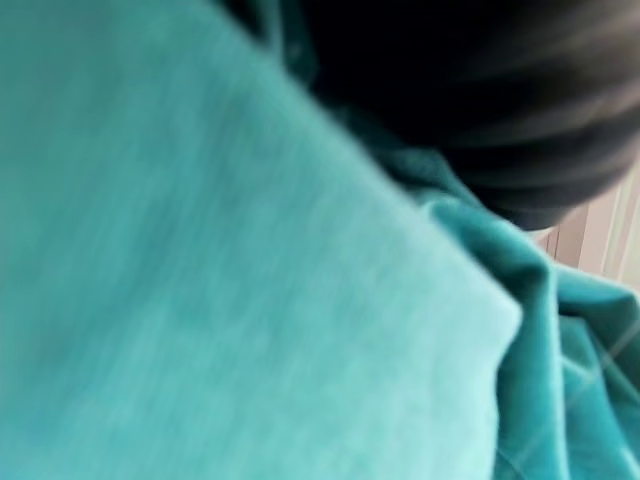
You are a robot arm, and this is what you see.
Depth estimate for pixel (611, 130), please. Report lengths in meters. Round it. 0.07
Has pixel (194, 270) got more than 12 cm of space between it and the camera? no
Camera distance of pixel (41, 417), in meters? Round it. 0.04
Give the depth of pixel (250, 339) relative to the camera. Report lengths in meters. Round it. 0.05
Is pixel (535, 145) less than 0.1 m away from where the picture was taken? yes
